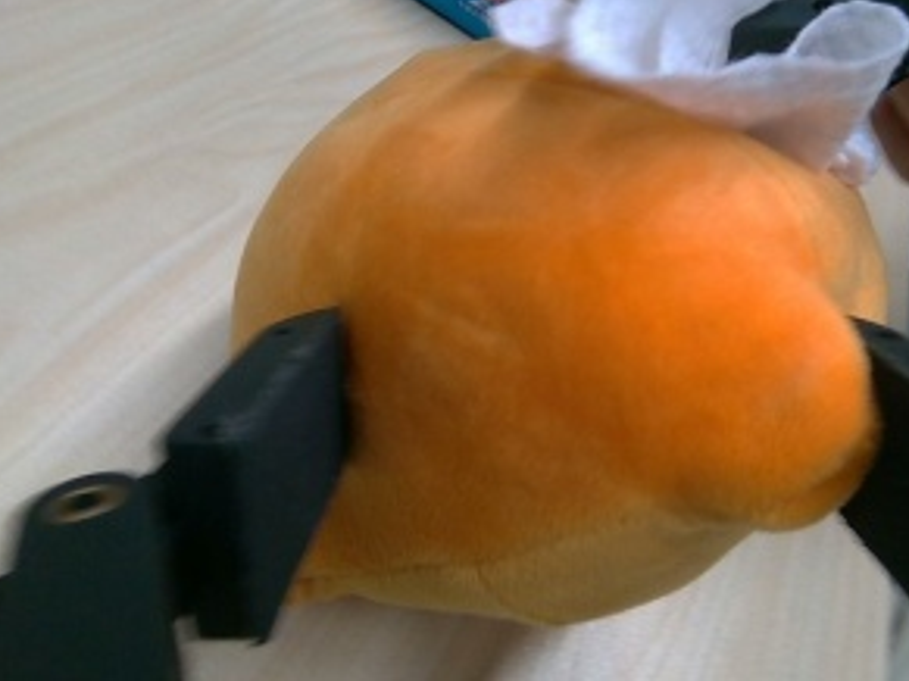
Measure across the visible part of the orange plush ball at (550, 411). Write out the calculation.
Actual size ≈ 8.2 cm
Edges: (530, 623), (582, 76)
Size in the image = √((582 - 530)² + (623 - 76)²) = 549 px
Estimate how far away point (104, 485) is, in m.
0.062
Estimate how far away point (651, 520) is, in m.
0.074
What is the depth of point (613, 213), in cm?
7.3
